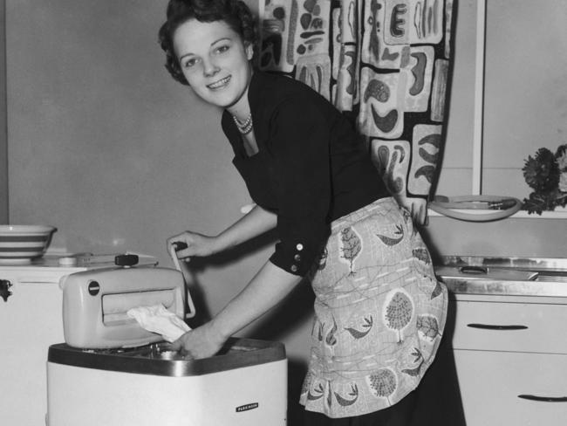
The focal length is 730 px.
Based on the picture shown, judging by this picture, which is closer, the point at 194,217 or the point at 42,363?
the point at 42,363

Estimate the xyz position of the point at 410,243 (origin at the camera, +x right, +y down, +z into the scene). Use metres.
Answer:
(0.26, 0.06, 1.47)

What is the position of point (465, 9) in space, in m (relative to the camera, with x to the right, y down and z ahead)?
(0.62, -0.70, 2.49)

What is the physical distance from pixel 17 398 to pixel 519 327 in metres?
1.45

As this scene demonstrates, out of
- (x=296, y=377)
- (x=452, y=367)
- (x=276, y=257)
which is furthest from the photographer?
(x=296, y=377)

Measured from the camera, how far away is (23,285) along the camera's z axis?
2139 millimetres

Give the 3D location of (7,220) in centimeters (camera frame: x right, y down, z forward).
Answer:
(-105, 3, 276)

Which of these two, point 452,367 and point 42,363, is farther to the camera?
point 42,363

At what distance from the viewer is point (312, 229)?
50.2 inches

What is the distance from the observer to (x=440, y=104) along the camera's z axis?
7.60 feet

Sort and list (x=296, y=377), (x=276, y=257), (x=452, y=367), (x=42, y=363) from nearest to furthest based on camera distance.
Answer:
(x=276, y=257), (x=452, y=367), (x=42, y=363), (x=296, y=377)

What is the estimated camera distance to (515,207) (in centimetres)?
238

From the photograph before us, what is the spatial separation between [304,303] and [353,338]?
1130mm

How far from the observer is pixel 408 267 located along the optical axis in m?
1.44

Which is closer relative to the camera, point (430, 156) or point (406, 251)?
point (406, 251)

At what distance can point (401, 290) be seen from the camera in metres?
1.42

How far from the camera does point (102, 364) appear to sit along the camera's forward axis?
4.40 ft

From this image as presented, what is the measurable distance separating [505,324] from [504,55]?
3.24 feet

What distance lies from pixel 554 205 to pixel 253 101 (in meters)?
1.37

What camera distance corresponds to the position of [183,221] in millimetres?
2650

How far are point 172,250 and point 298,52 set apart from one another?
0.99 m

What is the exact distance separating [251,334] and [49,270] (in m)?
0.77

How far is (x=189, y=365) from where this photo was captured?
1.27 meters
